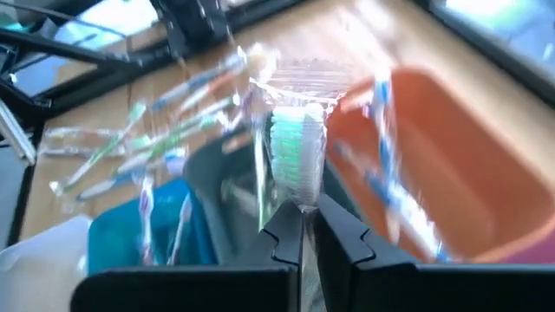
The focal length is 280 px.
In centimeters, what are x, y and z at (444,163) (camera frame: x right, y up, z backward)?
(18.2, -0.8, -31.6)

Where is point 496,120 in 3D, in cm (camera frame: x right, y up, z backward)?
(25.6, 4.2, -33.5)

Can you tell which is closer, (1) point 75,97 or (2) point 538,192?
(2) point 538,192

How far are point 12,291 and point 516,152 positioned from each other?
55.0 centimetres

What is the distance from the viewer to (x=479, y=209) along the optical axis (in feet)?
0.914

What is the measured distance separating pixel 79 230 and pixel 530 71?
58.5 centimetres

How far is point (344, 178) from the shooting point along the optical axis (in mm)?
338

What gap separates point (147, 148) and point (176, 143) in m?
0.049

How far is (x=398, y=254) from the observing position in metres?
0.062

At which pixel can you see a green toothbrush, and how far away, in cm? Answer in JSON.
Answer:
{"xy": [297, 160], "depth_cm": 9.2}

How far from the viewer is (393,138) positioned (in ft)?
0.958

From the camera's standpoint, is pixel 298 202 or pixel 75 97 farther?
pixel 75 97

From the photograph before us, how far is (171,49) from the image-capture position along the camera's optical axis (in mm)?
545

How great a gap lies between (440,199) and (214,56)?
446 mm

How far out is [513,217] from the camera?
0.789 ft

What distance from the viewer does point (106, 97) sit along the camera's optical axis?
1.804ft

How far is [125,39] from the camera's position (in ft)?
2.116

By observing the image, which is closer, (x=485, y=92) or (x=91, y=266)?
(x=91, y=266)
